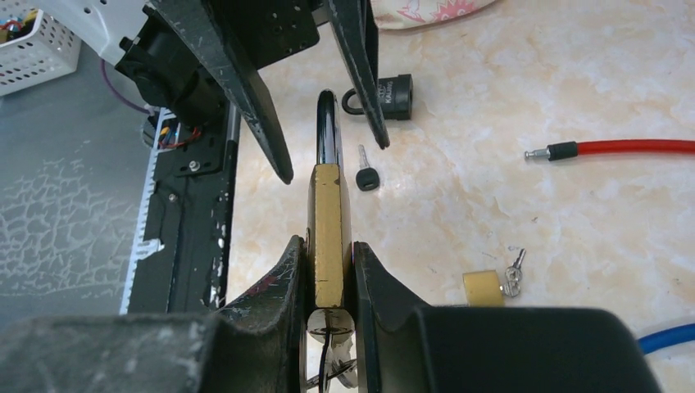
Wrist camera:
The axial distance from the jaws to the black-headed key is 20 centimetres.
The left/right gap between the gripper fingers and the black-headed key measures 3 centimetres to the right.
